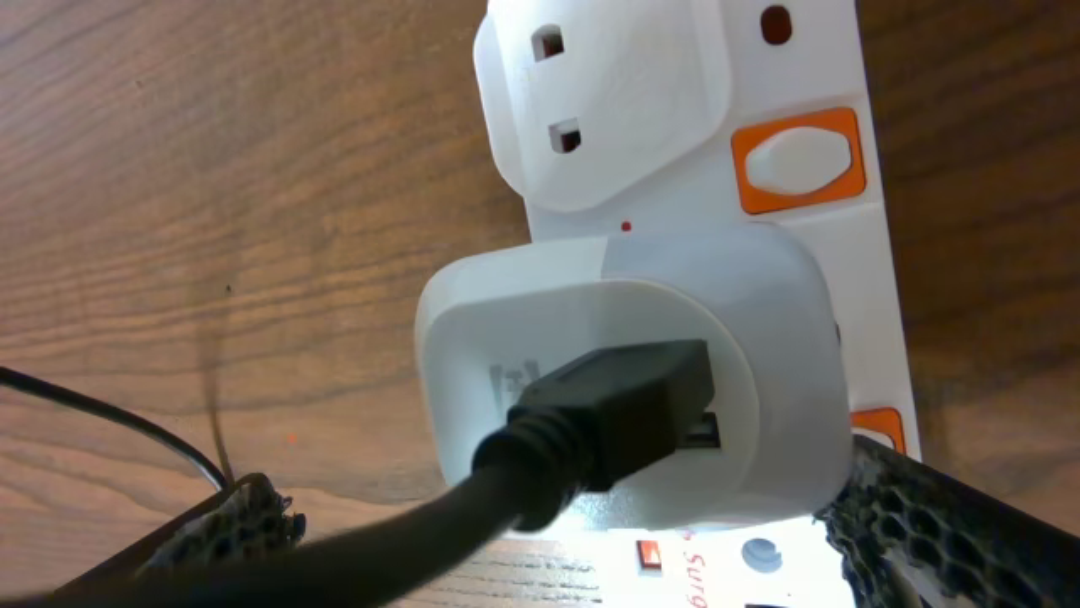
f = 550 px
Which way would a fan aimed from the white adapter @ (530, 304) at the orange switch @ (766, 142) push the air, left or right as seen by the camera?
a: right
b: left
a
In the camera view, does sliding the white adapter away from the orange switch mean moving it left or right?
a: right
b: left
b
